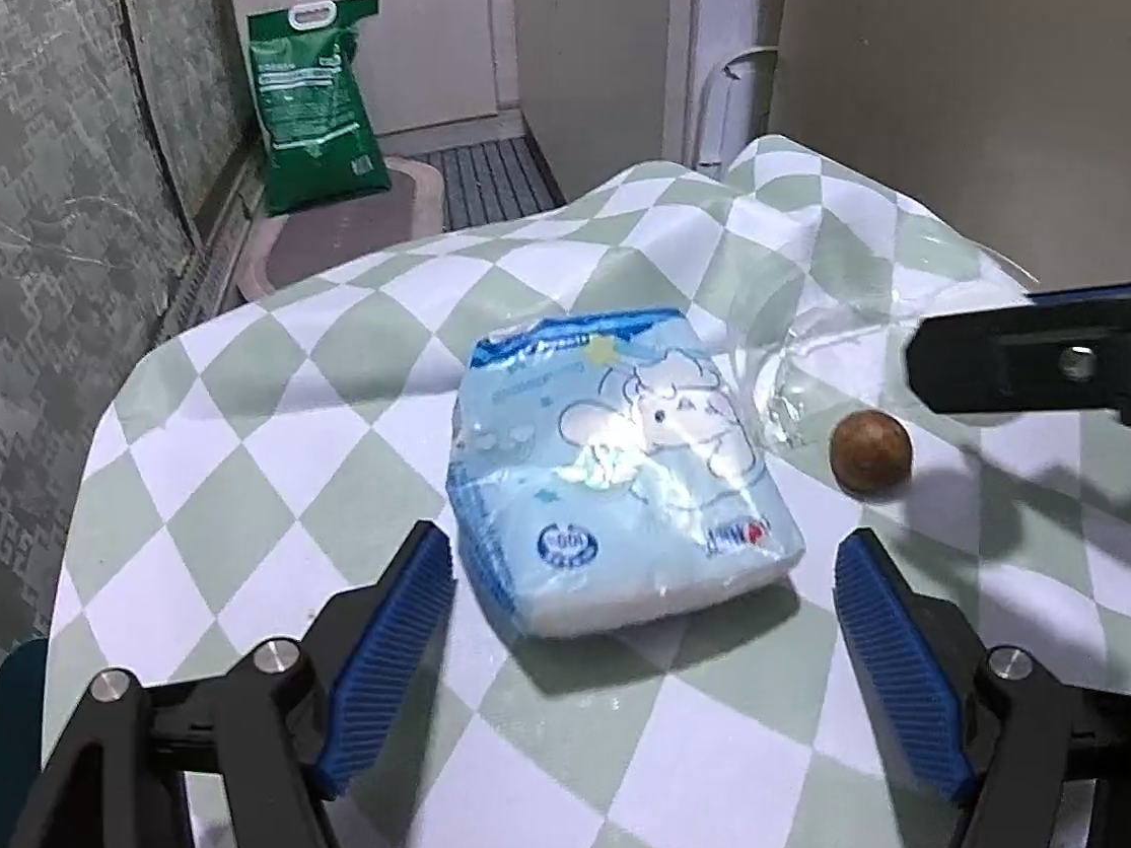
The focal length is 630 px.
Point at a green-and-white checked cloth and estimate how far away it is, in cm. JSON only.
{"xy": [652, 822], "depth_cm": 8.1}
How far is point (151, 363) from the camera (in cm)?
14.8
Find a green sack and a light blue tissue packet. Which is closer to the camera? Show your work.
Green sack: pixel (302, 48), depth ≈ 96.2 cm
Light blue tissue packet: pixel (613, 492), depth ≈ 11.8 cm
Depths: 11.8 < 96.2
Answer: light blue tissue packet
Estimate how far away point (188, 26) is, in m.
0.774
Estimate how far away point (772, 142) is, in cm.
27.0
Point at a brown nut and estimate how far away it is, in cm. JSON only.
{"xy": [872, 455], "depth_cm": 13.3}
